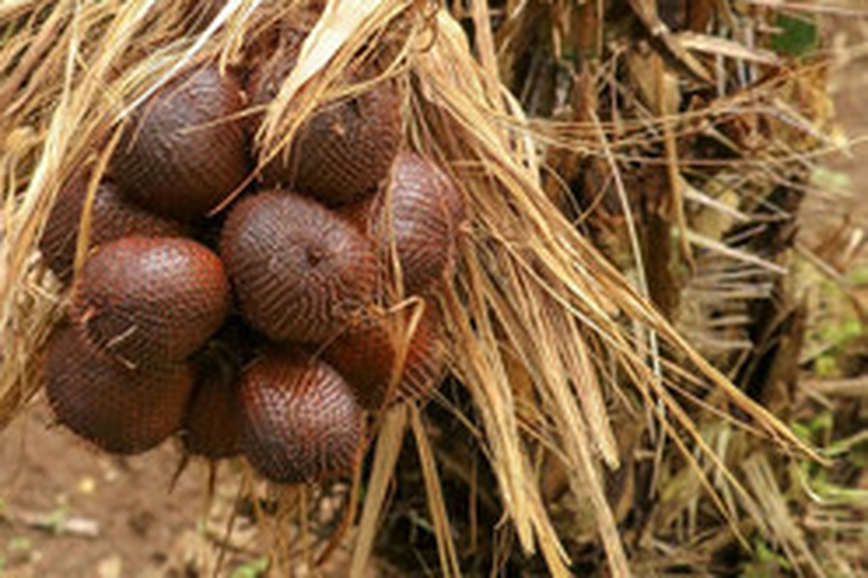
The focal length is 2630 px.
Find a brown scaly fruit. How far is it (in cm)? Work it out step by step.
Pixel: (295, 267)
Edges: (232, 208), (351, 320)
Size in pixels = √((351 − 232)² + (320 − 208)²) = 163 px
Actual size ≈ 5.7 cm
Distance from the camera = focal length × actual size / size in pixels = 2630 × 5.7 / 163 = 92.0 cm
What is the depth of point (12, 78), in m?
0.990
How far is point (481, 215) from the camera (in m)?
1.003
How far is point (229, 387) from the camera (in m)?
0.954
